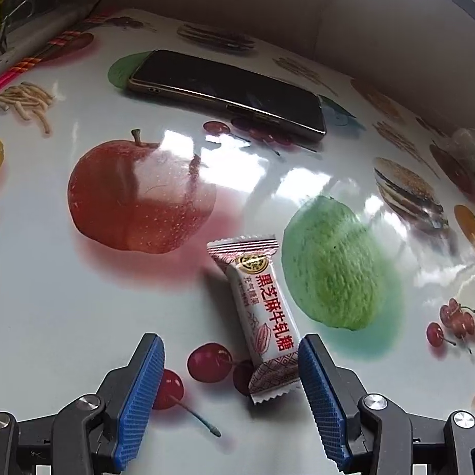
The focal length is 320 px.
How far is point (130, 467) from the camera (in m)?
0.10
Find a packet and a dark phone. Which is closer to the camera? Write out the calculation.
Packet: at (246, 258), depth ≈ 14.0 cm
Dark phone: at (234, 89), depth ≈ 22.5 cm
Depths: 14.0 < 22.5
Answer: packet
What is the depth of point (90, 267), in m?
0.13
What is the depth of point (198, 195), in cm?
17.1
